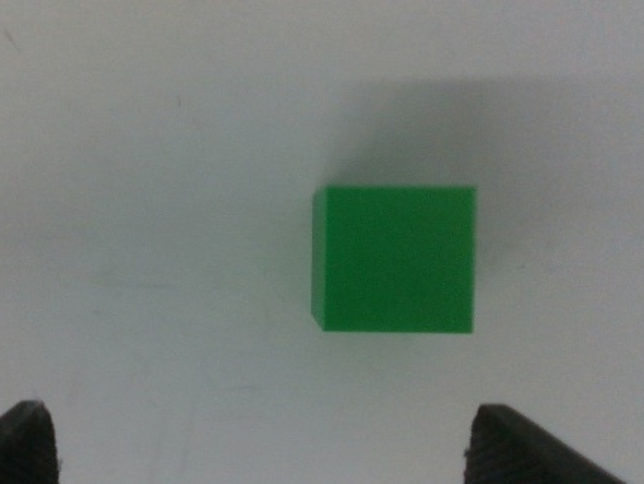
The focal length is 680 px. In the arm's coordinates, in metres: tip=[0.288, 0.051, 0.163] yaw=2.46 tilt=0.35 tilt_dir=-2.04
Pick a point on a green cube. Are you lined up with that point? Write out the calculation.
Green cube: pixel (394, 257)
Going straight down, the gripper lands at: (272, 340)
Error right in the picture ≈ 0.040 m
Error up in the picture ≈ 0.035 m
Picture right, in the arm's axes = (cos(yaw), sin(yaw)) = (cos(2.46), sin(2.46)) = (-0.777, 0.630)
Picture up, in the arm's axes = (-sin(yaw), cos(yaw)) = (-0.630, -0.777)
Move = error right × picture right + error up × picture up = 0.040 × (-0.777, 0.630) + 0.035 × (-0.630, -0.777) = (-0.053, -0.002) m
New position = tip + move = (0.288, 0.051) + (-0.053, -0.002) = (0.235, 0.049) m
Length of the move = √((-0.053)² + (-0.002)²) = 0.053 m
Lined up (within 0.02 m)? 0.053 ≥ 0.02, so no
